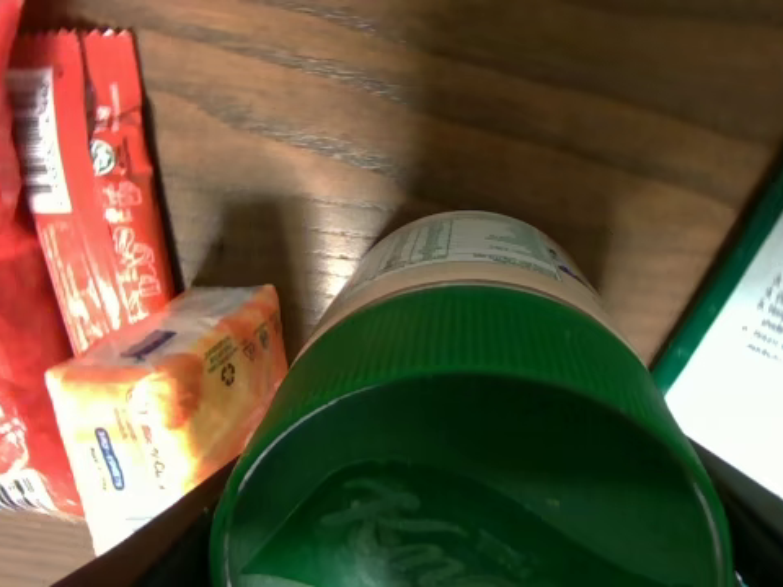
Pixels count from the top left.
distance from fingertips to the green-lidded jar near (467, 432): 1.6 in
